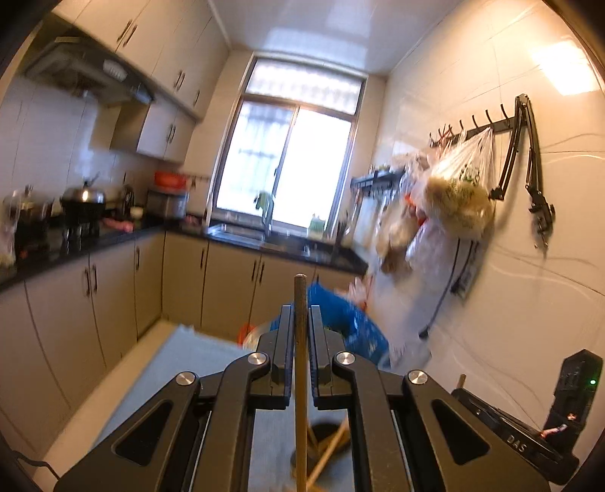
Locate a wooden chopstick with one point. Return JSON. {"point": [301, 378]}
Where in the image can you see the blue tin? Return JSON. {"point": null}
